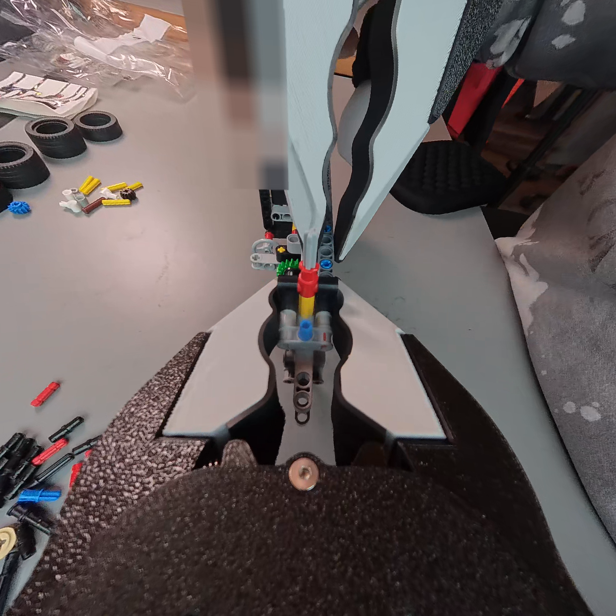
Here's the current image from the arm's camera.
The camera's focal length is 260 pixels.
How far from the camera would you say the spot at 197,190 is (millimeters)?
283 millimeters.
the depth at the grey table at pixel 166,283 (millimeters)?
219 millimeters.
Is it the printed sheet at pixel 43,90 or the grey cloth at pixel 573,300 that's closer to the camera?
The grey cloth.
